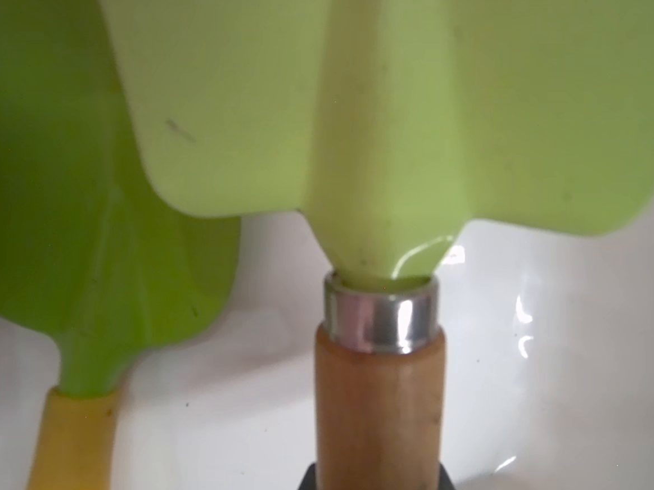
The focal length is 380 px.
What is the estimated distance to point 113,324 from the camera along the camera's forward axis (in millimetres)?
111

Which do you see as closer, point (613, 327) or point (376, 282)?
point (376, 282)

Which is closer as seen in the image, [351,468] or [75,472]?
[351,468]

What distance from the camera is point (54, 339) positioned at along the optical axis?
11.3cm

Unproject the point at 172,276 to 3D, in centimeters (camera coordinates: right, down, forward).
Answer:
(-4.2, 0.9, 11.0)

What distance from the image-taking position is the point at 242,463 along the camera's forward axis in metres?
0.135

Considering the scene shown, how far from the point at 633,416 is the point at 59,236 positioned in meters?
0.173

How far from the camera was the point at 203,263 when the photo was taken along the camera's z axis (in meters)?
0.110

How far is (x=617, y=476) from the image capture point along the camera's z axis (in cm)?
11.1

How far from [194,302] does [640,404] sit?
0.138 m

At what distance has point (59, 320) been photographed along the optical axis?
0.111 meters

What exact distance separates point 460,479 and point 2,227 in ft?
0.578

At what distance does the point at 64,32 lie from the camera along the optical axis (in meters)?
0.090

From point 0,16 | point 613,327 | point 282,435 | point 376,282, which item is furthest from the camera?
point 282,435

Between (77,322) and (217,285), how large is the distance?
0.038 m

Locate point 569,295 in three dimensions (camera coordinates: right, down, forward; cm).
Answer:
(8.6, 1.7, 12.3)

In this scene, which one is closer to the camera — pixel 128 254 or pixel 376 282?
pixel 376 282

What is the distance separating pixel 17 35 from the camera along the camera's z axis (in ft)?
0.296

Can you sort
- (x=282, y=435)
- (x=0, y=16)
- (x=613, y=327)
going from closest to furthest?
(x=0, y=16), (x=613, y=327), (x=282, y=435)

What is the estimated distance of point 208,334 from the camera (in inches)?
4.80

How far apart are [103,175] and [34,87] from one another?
20mm

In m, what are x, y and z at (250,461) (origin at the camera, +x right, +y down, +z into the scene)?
(-0.027, 0.074, 0.135)

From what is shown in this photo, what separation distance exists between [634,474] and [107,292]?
0.548 ft
